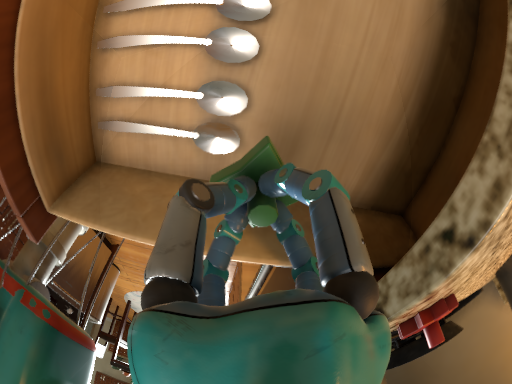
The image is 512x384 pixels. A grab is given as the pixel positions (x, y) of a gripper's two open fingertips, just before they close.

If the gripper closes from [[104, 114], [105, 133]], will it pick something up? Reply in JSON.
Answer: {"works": false, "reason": "off_balance"}

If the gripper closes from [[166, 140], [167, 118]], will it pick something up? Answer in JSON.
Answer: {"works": true}

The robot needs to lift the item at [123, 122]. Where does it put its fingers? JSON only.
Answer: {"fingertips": [[160, 114], [161, 141]]}

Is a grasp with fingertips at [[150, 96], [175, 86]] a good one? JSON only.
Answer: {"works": false, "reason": "too_narrow"}

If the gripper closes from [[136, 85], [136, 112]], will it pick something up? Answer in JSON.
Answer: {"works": false, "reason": "off_balance"}

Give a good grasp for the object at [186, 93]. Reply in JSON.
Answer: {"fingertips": [[162, 76], [162, 105]]}

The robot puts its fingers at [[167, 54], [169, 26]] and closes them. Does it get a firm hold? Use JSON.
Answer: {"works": true}

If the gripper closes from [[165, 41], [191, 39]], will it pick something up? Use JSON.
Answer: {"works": false, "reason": "too_narrow"}

